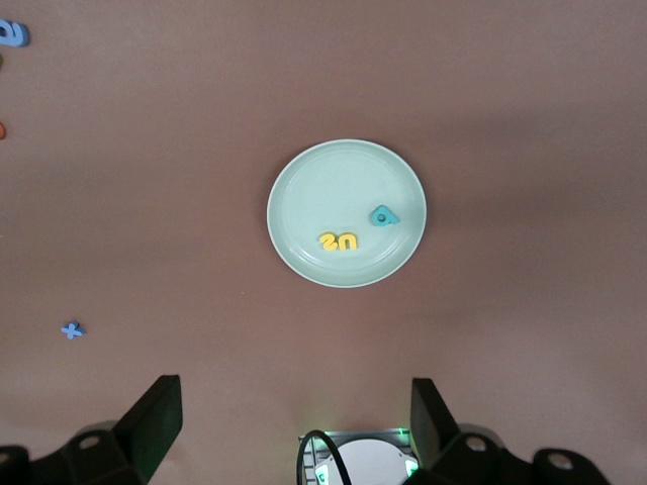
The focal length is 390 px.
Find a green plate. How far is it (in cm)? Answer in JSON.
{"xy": [329, 191], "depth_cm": 49.6}
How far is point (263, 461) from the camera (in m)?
0.720
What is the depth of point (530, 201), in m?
0.501
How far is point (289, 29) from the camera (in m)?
0.420
